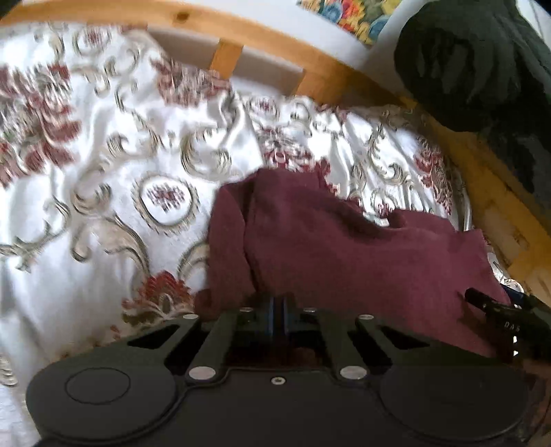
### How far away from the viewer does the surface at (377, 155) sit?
16.9 in from the camera.

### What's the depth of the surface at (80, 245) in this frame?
I'd say 6.2 in.

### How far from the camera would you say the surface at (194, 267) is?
I'd estimate 7.9 in.

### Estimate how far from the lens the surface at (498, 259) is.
About 17.2 in.

